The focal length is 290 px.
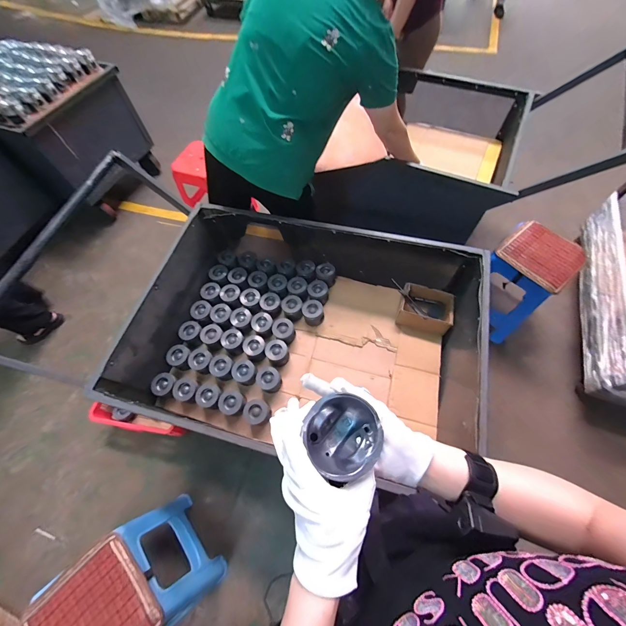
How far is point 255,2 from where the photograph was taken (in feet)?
2.397

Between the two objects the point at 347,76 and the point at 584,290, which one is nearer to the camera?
the point at 347,76

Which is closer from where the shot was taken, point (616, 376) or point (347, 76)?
point (347, 76)

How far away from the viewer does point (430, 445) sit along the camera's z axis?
35.8 centimetres

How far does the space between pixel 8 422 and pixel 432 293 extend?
2.099 metres

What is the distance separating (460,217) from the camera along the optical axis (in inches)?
52.06

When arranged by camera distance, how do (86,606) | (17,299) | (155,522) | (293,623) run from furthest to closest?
1. (17,299)
2. (155,522)
3. (86,606)
4. (293,623)

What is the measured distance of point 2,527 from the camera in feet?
4.080

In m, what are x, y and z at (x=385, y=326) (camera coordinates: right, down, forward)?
(0.295, 0.056, 1.159)

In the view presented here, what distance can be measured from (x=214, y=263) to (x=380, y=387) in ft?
2.883

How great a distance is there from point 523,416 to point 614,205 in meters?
1.050

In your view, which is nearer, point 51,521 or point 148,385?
point 148,385

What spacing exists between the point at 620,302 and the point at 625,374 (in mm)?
299

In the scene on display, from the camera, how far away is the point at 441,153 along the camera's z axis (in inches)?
60.57

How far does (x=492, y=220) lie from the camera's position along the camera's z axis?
65.08 inches

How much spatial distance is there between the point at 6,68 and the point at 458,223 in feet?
7.962

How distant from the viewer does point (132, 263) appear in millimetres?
1784

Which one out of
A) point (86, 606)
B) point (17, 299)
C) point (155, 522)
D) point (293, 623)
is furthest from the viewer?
point (17, 299)

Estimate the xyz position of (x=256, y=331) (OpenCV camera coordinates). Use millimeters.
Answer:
(-225, 72, 1134)

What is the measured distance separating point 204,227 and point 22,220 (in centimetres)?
168.6

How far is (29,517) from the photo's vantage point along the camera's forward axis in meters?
1.268

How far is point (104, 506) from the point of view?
1288mm

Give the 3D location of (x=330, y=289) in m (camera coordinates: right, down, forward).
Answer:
(0.073, -0.099, 1.212)
